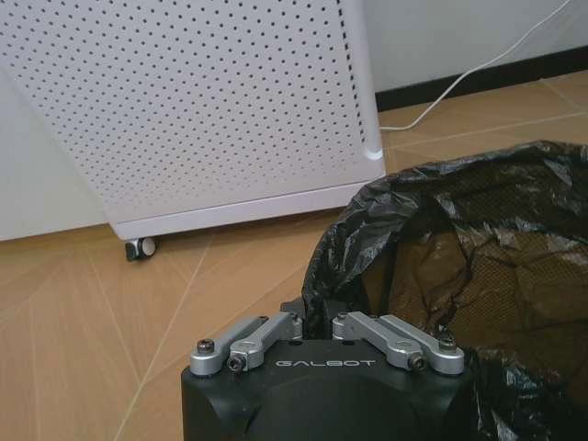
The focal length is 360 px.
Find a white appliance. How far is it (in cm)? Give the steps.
Position in the image: (200, 114)
Endpoints: (44, 122), (377, 122)
Size in pixels = 377 - 44 = 333 px
Real size ~ 54.8 cm
Depth = focal length * real size / size in pixels = 360 * 54.8 / 333 = 59.2 cm
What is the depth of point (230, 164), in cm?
61.1
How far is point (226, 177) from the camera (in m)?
0.63
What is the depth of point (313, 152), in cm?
57.9
